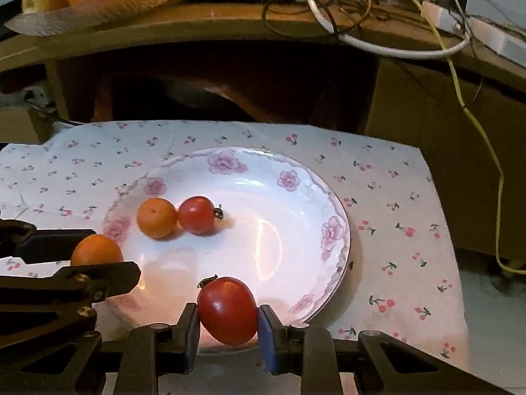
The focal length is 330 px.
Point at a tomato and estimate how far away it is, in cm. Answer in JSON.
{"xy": [227, 310], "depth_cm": 14.2}
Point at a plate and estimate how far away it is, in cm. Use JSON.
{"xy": [317, 205], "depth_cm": 24.3}
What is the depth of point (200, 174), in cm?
28.5
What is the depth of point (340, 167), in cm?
30.4
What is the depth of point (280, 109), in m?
0.398
